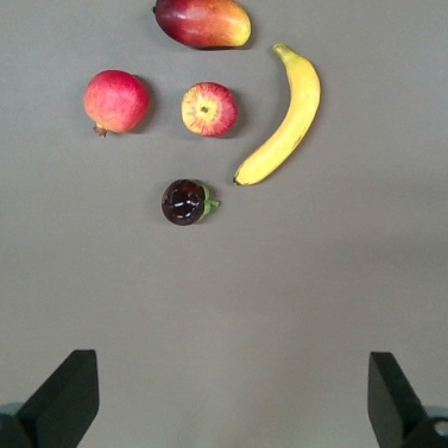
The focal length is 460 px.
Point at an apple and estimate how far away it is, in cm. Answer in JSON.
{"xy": [208, 107], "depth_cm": 56.6}
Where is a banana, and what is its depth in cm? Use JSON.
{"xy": [275, 150], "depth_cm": 59.9}
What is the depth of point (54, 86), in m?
0.63
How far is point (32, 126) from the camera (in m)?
0.64
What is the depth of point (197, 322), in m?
0.68
